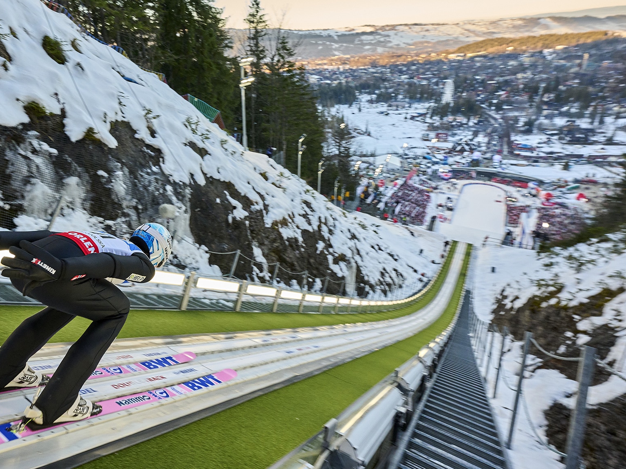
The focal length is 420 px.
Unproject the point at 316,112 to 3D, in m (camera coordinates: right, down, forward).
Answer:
(0.34, -19.03, 65.12)

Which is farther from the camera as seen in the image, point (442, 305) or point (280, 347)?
point (442, 305)

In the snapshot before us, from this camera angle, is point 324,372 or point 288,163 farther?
point 288,163

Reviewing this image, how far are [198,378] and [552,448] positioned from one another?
5.06 metres

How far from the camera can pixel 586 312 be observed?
1284cm

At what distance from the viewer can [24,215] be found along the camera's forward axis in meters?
8.86

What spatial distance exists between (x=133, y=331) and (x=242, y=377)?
1989mm

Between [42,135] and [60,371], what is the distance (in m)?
9.77

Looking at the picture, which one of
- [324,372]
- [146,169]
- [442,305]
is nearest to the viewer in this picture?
[324,372]

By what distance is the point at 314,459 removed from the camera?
7.85 feet

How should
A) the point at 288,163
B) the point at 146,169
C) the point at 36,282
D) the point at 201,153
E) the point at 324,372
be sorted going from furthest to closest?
the point at 288,163 → the point at 201,153 → the point at 146,169 → the point at 324,372 → the point at 36,282

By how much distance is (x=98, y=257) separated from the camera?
2.35m

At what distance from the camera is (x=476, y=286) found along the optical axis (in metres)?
51.3

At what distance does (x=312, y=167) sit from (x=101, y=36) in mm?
34445

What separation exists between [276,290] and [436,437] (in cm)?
811

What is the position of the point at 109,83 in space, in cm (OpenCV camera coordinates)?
(-689, -511, 1339)

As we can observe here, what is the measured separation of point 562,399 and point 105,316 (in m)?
8.72

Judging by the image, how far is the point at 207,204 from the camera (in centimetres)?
1537

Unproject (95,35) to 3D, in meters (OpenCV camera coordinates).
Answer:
(-18.38, -16.86, 33.48)

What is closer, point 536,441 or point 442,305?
point 536,441

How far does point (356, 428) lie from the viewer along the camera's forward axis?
116 inches

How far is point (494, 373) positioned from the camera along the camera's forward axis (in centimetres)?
1314

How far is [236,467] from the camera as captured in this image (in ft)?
9.68
